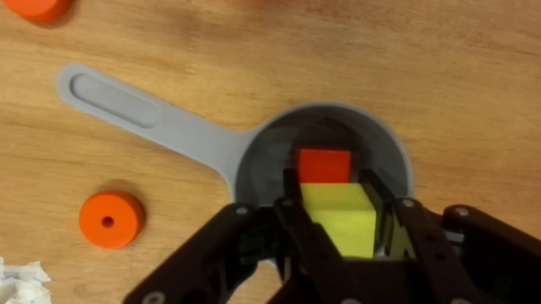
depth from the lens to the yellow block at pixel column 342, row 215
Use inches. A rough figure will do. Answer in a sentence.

The camera is separated from the yellow block at pixel column 342, row 215 by 6 inches.

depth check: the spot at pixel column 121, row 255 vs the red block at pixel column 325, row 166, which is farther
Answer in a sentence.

Comparing the red block at pixel column 325, row 166 and the spot at pixel column 121, row 255, the more distant object is the spot at pixel column 121, row 255.

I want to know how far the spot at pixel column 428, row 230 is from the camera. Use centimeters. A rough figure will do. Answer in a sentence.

The spot at pixel column 428, row 230 sits 10 centimeters from the camera.

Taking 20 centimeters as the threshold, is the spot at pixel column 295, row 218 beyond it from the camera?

no

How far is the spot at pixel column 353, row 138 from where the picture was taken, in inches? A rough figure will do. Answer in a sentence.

In this image, the depth of the spot at pixel column 353, row 138 is roughly 8 inches.

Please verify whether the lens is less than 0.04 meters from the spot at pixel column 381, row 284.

no

